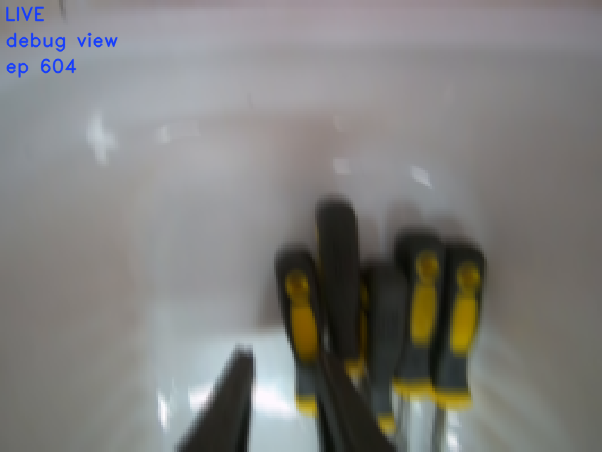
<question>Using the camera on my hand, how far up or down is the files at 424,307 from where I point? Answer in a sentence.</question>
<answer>In the wrist camera image, the vertical offset of the files at 424,307 from the gripper's pointing line is 18 mm up.</answer>
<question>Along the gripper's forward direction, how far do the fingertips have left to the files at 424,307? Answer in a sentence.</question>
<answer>In the gripper's forward direction, the gap from the tips to the files at 424,307 measures 12 mm.</answer>
